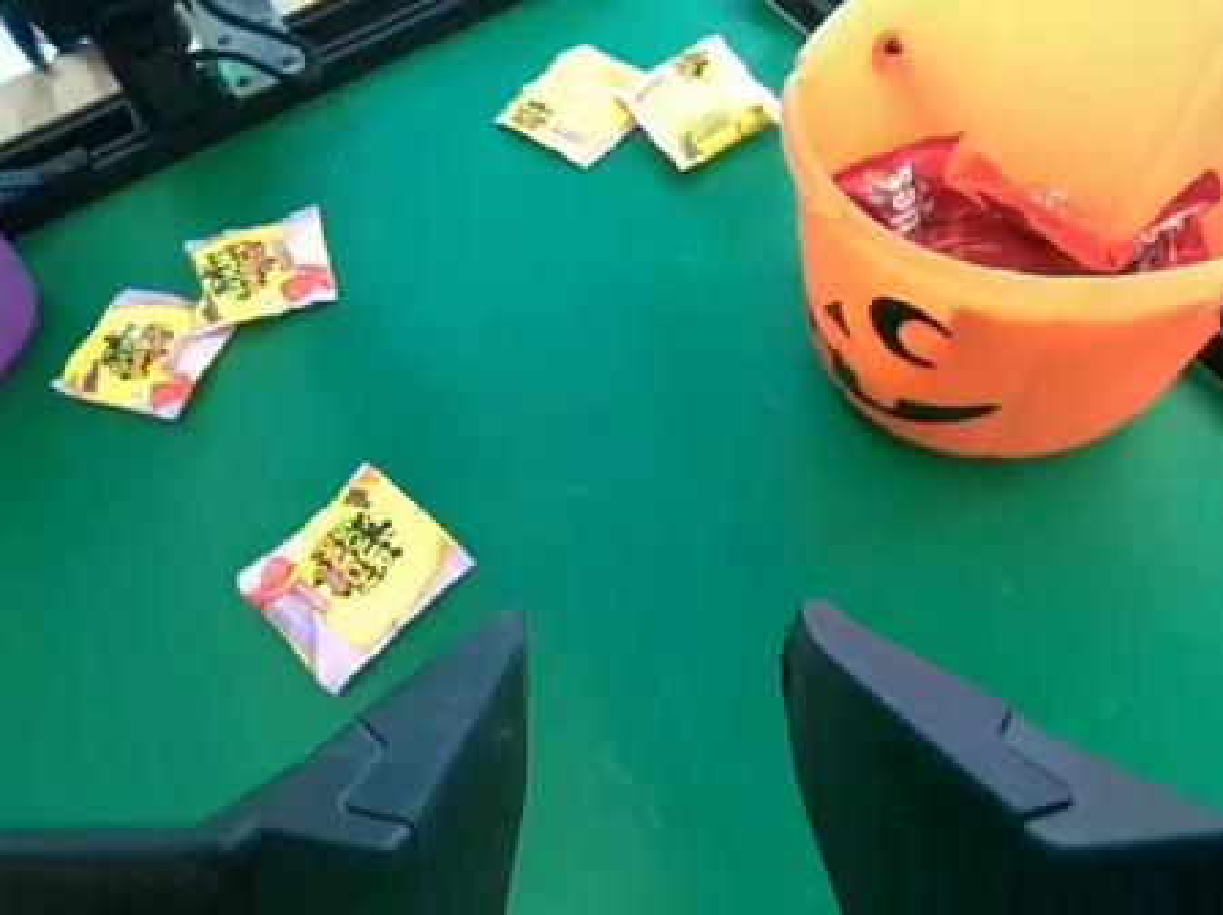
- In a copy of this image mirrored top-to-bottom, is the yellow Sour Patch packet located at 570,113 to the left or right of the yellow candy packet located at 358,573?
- right
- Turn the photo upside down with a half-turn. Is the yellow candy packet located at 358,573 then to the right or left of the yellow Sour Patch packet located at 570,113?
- right
